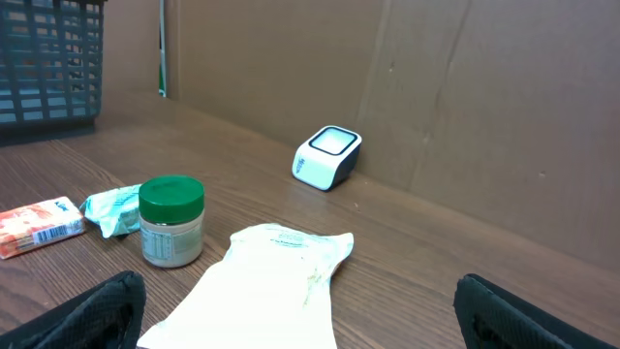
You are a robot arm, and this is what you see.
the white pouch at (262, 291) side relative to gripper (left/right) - left
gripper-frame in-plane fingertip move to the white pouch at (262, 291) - 0.045 metres left, 0.158 metres down
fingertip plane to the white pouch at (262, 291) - 0.156 metres
